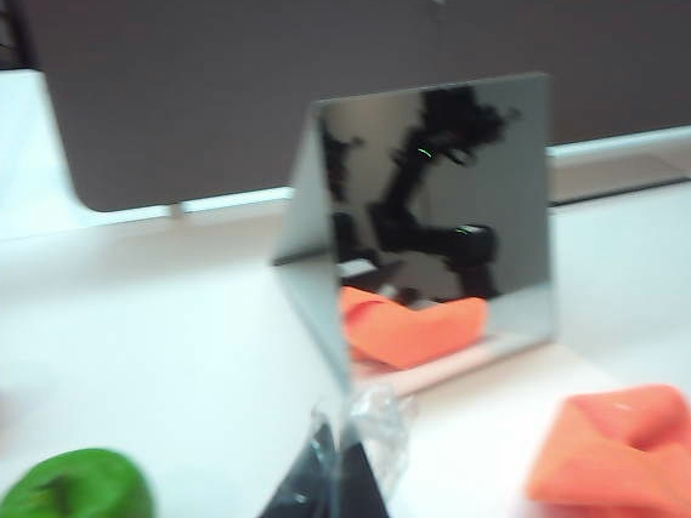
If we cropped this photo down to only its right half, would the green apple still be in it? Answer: no
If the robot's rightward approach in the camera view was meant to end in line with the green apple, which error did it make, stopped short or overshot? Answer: overshot
